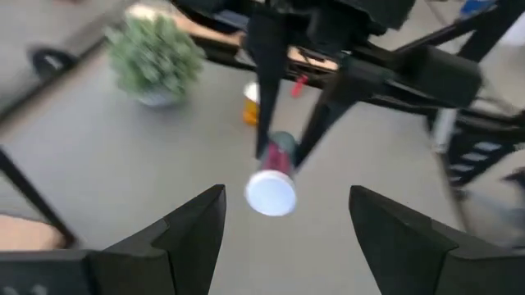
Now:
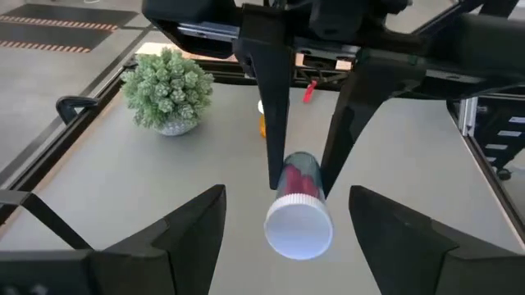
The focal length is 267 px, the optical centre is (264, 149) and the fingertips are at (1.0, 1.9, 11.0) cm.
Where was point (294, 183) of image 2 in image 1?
[274, 161]
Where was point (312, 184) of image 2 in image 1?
[287, 162]
